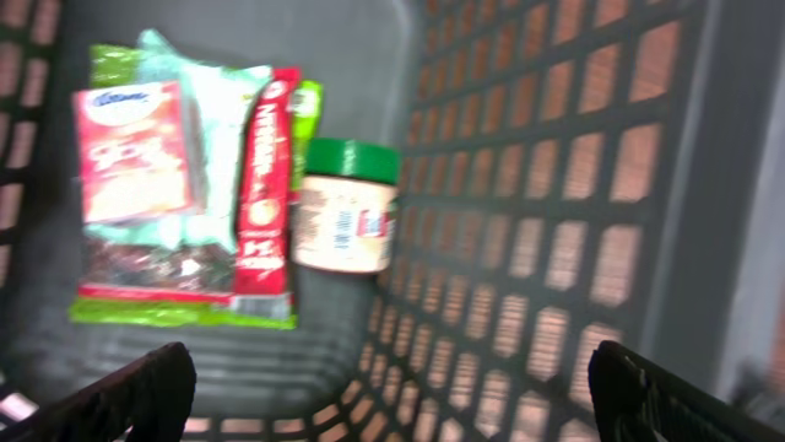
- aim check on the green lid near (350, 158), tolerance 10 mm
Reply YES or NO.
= NO
